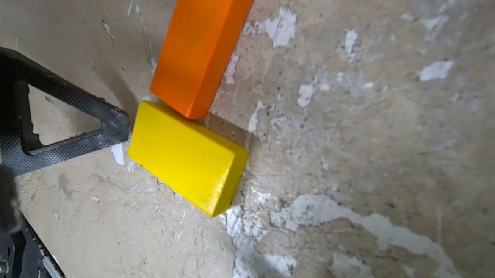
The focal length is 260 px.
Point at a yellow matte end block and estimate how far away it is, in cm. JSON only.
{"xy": [187, 155], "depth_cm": 11.6}
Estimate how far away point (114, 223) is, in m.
0.176
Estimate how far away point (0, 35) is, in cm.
24.9
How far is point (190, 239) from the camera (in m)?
0.140
